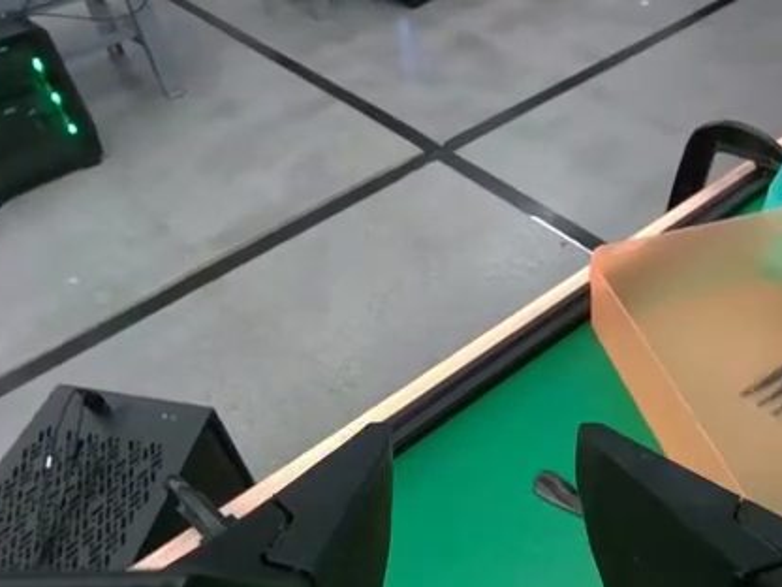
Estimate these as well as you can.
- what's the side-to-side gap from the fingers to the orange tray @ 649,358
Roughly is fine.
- 5in right
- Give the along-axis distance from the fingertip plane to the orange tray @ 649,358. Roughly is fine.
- 11in
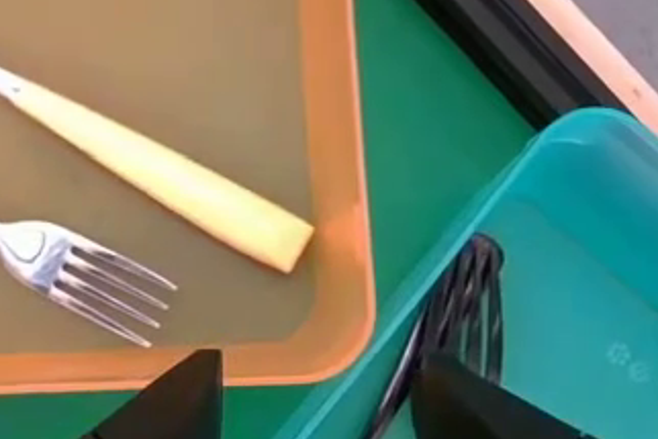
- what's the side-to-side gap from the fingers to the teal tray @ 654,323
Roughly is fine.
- 5in right
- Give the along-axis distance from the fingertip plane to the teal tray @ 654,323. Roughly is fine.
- 5in
